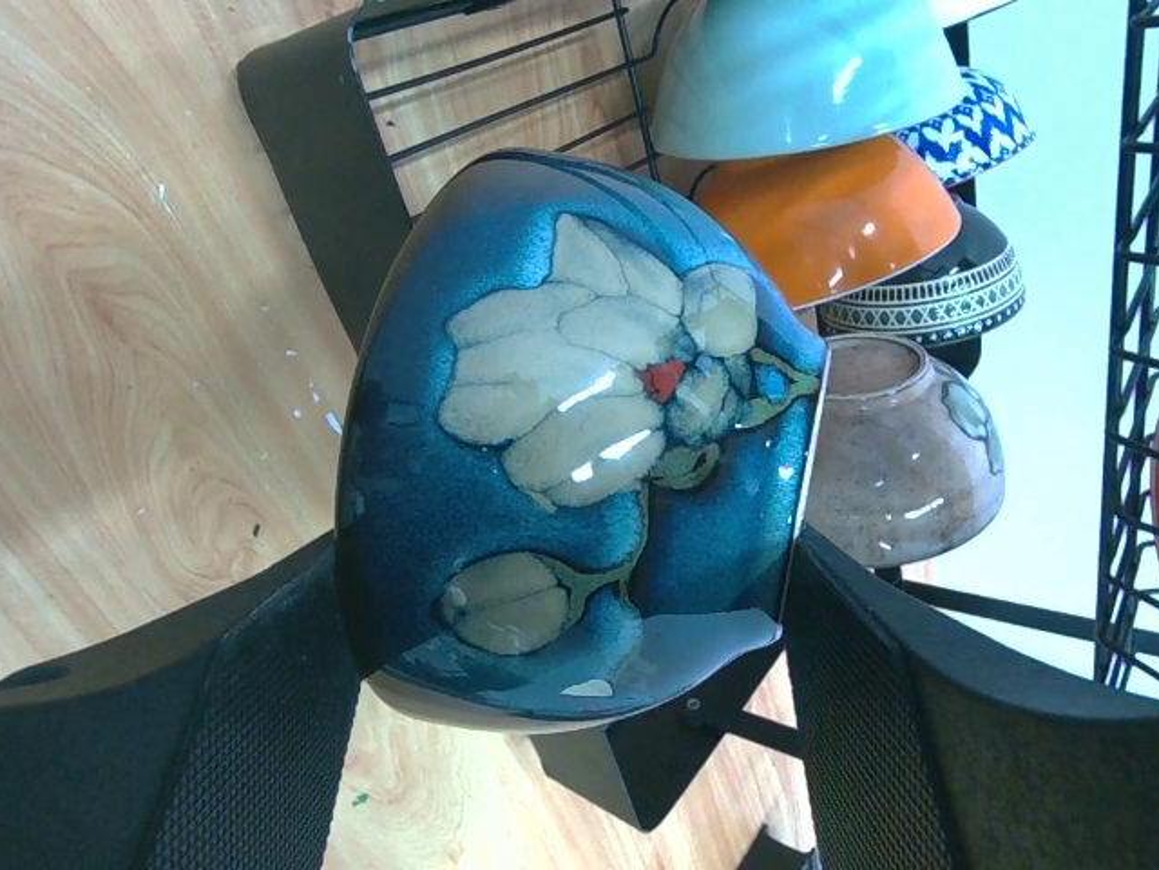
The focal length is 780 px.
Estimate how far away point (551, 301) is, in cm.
11.6
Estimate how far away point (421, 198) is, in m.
0.256
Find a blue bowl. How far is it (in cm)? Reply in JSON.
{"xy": [582, 408], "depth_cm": 11.3}
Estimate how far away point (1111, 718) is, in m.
0.049
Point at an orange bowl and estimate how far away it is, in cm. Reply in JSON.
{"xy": [839, 216], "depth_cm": 28.4}
